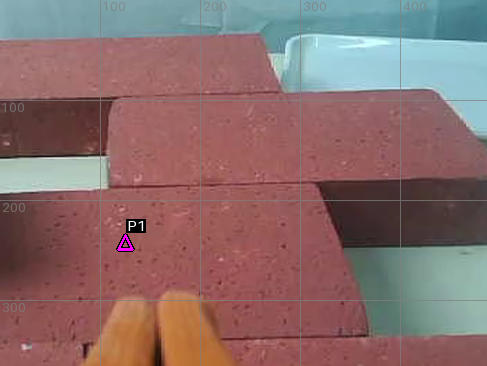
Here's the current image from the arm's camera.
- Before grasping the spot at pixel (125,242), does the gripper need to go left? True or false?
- true
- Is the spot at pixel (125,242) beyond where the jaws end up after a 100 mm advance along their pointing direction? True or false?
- true
